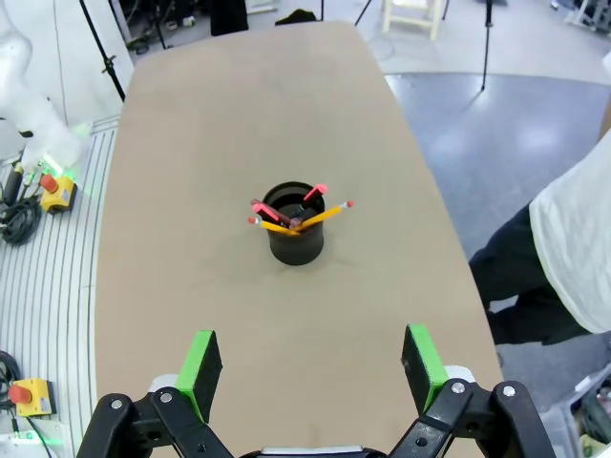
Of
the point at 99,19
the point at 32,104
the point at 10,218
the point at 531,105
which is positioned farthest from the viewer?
the point at 531,105

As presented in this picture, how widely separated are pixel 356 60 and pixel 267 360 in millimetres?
666

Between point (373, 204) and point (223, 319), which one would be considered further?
point (373, 204)

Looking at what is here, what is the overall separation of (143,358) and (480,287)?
841 mm

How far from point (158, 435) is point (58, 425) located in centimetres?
69.6

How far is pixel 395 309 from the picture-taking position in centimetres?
47.2

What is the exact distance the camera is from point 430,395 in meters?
0.10

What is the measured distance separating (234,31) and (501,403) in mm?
2112

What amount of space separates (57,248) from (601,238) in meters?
1.15

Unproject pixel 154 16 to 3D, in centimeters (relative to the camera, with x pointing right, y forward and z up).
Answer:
(-141.2, 254.5, 205.5)

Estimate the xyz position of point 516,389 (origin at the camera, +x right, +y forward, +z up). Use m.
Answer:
(0.064, 0.084, -0.046)

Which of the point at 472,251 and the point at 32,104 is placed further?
the point at 472,251

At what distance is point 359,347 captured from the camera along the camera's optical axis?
45.1 cm

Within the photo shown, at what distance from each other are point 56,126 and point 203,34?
2.16 metres

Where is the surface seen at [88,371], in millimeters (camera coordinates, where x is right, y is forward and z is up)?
(-439, 565, -272)

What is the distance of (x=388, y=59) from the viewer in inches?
85.43

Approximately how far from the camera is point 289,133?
0.63 meters

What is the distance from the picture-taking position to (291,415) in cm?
41.2

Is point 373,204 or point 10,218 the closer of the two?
point 373,204

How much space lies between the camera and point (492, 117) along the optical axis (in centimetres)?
190.6

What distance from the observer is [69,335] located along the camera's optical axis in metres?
0.60

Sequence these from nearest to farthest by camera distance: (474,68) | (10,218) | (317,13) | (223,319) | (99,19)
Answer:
(223,319), (10,218), (99,19), (474,68), (317,13)

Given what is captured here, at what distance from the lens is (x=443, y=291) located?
0.48 m
